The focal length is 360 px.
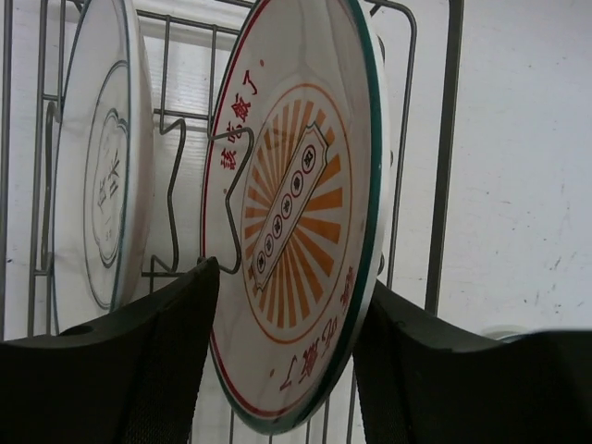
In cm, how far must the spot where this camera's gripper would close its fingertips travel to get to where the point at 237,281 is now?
5.8

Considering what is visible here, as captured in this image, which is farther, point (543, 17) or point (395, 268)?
point (543, 17)

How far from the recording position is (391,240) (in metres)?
0.320

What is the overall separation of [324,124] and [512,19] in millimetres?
328

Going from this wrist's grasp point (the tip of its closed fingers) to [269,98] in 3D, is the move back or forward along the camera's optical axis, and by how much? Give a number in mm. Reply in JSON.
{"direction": "forward", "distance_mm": 26}

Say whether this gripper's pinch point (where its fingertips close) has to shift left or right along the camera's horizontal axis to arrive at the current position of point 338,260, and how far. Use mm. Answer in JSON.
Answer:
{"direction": "right", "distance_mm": 20}

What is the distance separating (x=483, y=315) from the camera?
357 mm

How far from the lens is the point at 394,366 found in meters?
0.075

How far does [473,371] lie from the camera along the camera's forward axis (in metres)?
0.047

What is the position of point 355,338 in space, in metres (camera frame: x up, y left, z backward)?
(-0.030, -0.016, -0.099)

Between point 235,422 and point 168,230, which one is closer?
point 168,230

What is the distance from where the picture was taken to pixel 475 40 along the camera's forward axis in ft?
1.082

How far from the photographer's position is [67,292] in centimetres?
24.6

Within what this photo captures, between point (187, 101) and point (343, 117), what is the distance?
0.603 feet

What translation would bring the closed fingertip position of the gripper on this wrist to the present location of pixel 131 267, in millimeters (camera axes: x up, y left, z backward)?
(5, 42, 43)

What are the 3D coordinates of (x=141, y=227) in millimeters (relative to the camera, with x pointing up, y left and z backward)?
(0, 45, -105)

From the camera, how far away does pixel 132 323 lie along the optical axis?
0.267 ft

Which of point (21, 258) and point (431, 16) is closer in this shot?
point (21, 258)

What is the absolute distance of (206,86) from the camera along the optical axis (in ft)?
0.873

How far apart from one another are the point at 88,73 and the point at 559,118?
1.372 feet

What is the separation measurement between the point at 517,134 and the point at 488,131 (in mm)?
36

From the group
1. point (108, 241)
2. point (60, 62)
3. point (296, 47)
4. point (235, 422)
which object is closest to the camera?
point (296, 47)

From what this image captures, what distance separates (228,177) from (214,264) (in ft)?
0.309

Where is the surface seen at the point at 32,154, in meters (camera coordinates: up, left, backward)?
(0.048, 0.175, -0.238)

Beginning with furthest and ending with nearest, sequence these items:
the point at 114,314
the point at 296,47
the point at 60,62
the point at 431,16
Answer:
the point at 431,16 → the point at 60,62 → the point at 296,47 → the point at 114,314

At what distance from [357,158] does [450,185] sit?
26.2 centimetres

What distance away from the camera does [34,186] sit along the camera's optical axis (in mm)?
240
